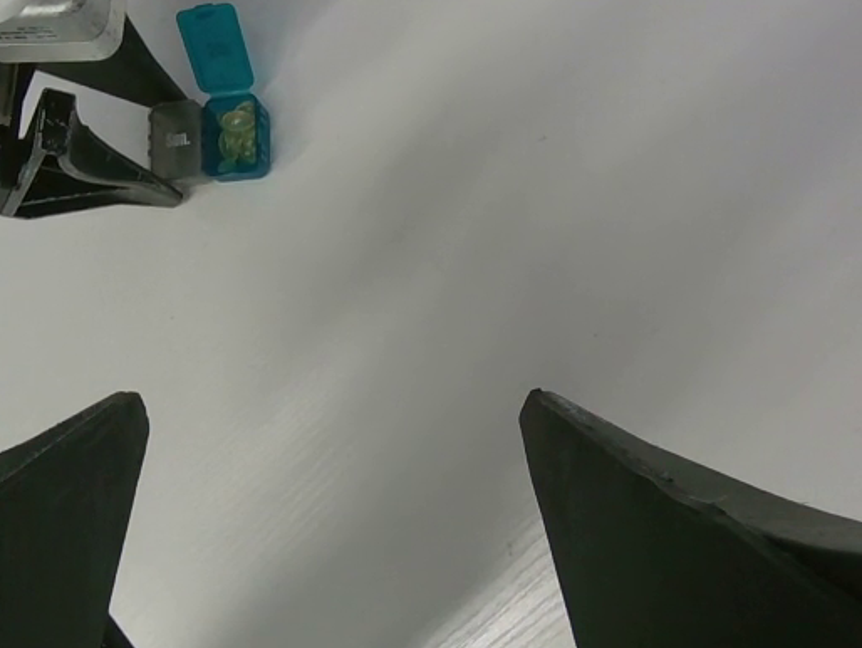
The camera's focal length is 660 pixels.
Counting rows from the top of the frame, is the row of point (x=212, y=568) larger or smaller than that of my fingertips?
Larger.
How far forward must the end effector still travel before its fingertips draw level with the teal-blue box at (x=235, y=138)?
~188 millimetres.
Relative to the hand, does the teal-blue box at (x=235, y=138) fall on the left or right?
Left.
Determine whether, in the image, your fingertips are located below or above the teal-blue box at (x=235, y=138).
Below.
